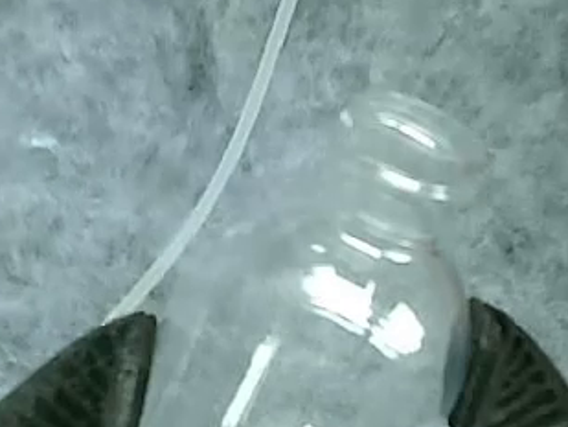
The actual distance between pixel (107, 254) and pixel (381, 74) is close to 7 cm.
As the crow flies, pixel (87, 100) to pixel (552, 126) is 10 cm.
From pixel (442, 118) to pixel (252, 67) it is 4 cm.
